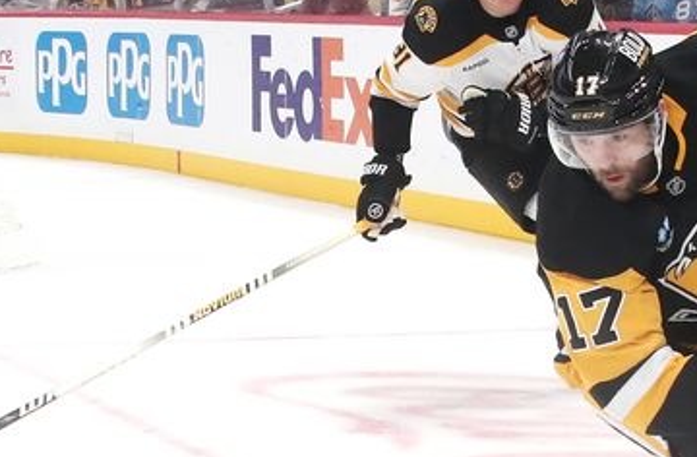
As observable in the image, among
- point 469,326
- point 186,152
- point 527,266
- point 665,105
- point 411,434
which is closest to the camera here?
point 665,105

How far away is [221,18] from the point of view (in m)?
10.8

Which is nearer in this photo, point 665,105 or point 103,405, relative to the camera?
point 665,105

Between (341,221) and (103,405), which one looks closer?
(103,405)

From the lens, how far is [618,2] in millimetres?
7979

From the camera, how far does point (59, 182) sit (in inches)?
445

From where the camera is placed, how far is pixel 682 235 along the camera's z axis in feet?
10.0

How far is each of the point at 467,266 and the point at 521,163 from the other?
2946mm

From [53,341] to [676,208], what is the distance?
3.50 m

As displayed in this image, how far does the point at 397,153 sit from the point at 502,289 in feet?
7.80

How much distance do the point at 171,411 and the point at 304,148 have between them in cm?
504

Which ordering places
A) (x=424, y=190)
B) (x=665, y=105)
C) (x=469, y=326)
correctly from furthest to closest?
(x=424, y=190) → (x=469, y=326) → (x=665, y=105)

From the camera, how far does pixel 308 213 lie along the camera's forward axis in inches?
382

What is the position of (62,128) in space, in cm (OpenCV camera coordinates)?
(-179, -62, 1283)

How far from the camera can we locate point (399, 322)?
21.5ft

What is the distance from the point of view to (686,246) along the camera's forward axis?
3.07 metres

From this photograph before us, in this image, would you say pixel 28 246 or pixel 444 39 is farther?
pixel 28 246

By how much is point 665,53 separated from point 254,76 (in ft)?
24.1

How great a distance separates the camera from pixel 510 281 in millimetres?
7414

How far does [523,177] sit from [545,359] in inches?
43.4

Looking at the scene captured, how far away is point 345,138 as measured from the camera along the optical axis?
383 inches

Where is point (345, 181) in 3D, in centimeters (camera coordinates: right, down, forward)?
(-1, -23, 976)

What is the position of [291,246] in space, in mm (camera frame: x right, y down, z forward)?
(-239, 77, 8547)
